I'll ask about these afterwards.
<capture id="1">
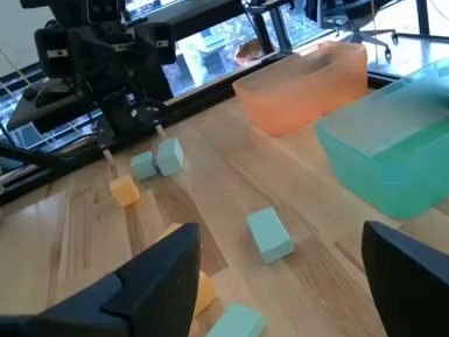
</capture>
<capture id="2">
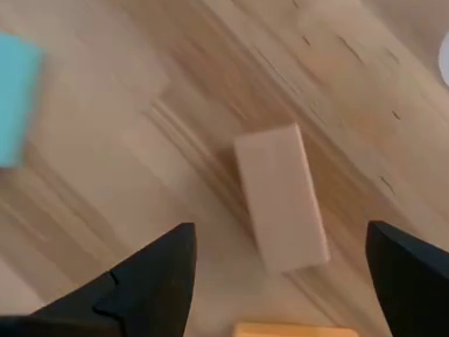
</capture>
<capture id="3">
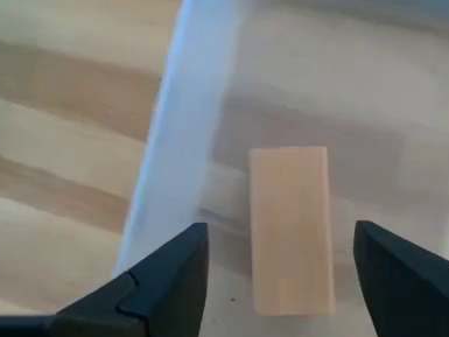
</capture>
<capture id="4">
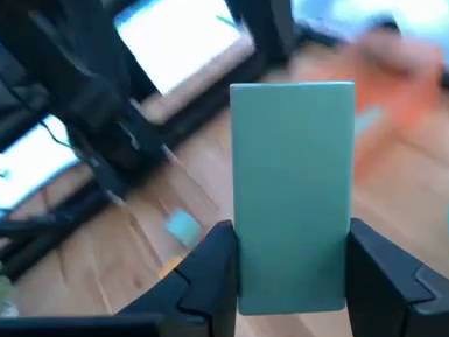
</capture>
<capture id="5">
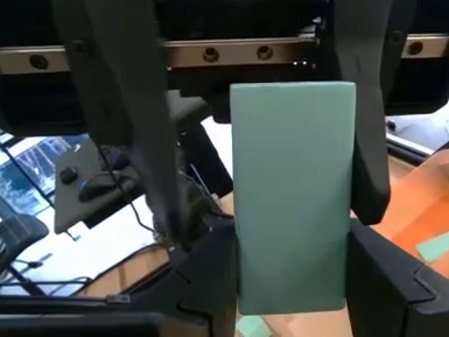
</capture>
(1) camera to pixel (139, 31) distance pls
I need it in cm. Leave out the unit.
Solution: 11.4
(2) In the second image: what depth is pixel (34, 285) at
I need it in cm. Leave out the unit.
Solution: 20.4
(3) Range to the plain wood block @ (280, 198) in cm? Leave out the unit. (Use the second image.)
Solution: 16.9
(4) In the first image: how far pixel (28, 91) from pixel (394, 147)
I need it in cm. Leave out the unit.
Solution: 126.9
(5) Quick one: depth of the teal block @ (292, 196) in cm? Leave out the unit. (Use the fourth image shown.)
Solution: 9.5
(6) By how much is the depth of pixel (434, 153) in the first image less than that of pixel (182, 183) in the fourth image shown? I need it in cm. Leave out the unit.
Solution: 28.1
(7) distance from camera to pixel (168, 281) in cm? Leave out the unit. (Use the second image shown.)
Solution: 8.0
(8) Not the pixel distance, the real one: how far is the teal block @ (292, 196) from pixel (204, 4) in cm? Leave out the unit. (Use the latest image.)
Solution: 8.2
